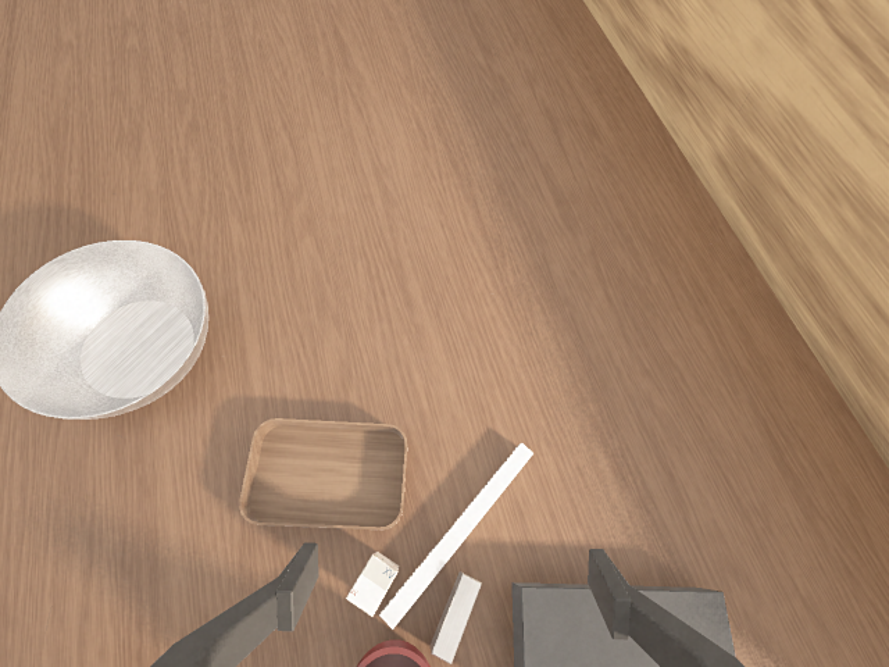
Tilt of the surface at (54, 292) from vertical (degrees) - 25 deg
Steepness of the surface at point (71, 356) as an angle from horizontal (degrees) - 47 deg
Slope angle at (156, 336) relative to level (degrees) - 0 deg
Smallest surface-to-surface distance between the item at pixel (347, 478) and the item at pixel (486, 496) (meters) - 0.037 meters
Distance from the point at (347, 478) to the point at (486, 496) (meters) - 0.124 meters
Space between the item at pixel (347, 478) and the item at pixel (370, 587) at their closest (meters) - 0.017 meters
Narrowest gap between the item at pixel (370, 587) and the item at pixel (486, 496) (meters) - 0.006 meters
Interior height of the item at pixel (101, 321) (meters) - 0.057 meters
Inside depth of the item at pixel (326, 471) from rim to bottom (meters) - 0.022 meters
